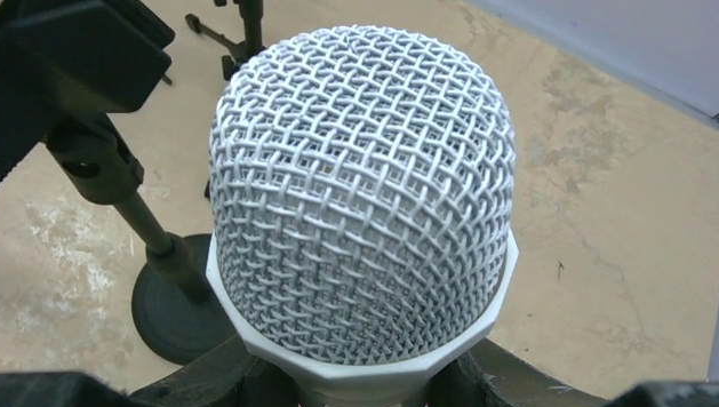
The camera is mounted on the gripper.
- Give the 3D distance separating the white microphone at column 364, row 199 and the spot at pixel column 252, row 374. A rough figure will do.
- Roughly 4 cm.
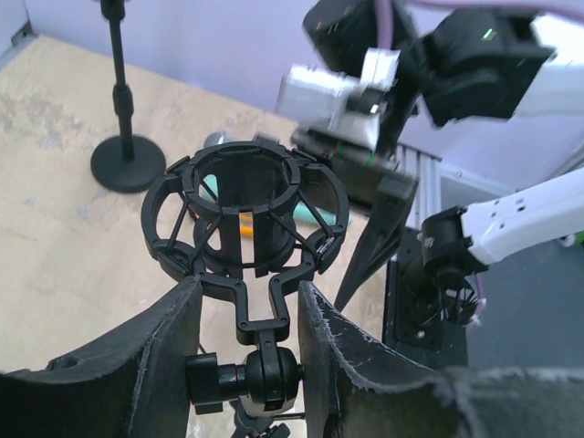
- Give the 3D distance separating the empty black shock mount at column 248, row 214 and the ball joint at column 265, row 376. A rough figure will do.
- Roughly 7 cm.
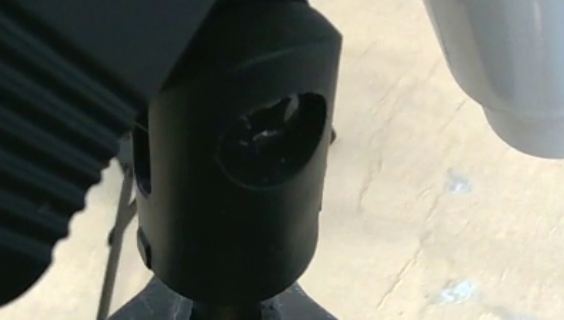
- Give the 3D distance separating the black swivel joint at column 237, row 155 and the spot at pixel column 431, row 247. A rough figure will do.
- Roughly 31 cm.
